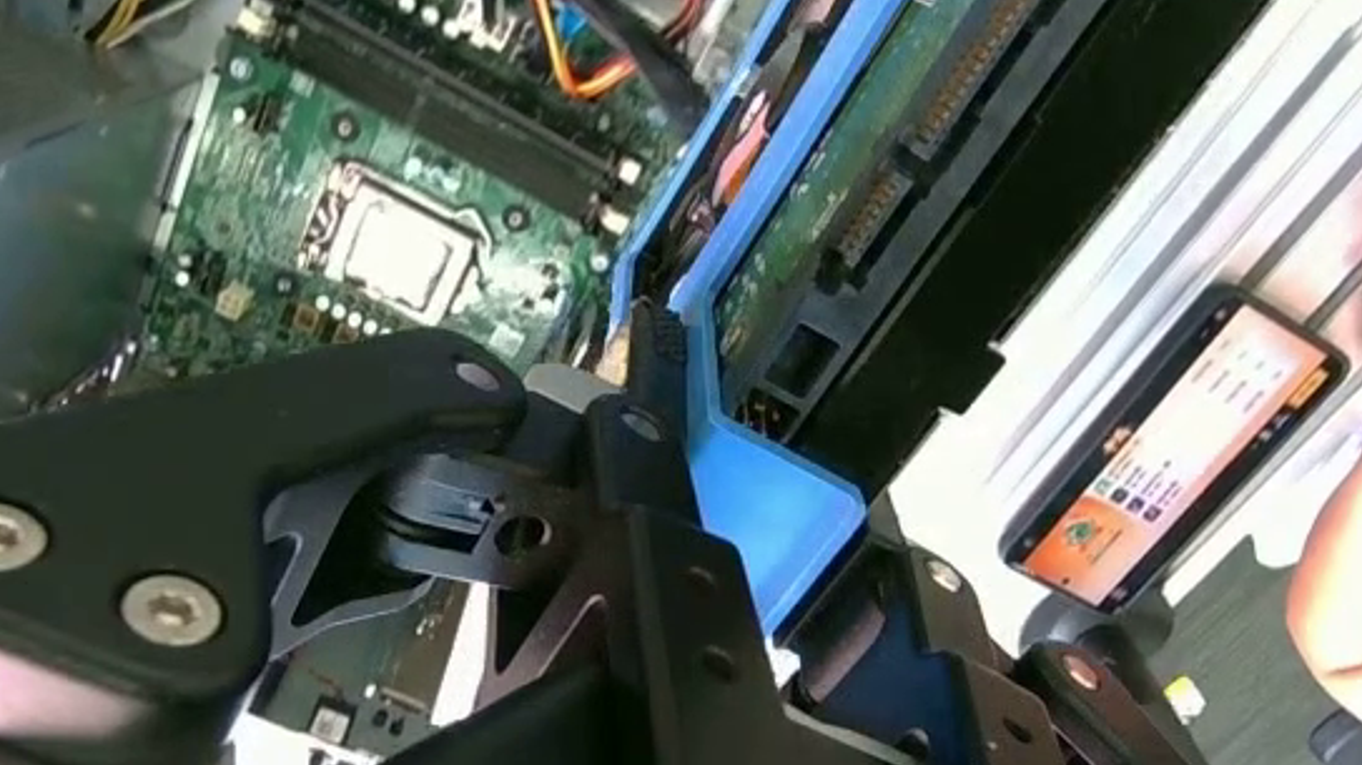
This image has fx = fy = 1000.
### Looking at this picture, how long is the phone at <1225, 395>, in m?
0.163 m.

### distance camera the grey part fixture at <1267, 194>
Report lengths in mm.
419 mm.

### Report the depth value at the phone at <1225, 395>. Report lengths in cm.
45.2 cm.

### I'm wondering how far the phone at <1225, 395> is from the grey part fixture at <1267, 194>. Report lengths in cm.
8.9 cm.

